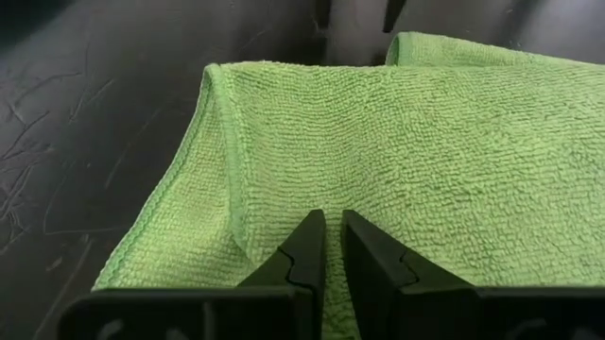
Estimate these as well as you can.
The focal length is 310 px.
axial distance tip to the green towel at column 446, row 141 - 0.03 metres.
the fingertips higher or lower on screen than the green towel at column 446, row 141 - Lower.
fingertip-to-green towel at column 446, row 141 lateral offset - Right: 0.05 metres.
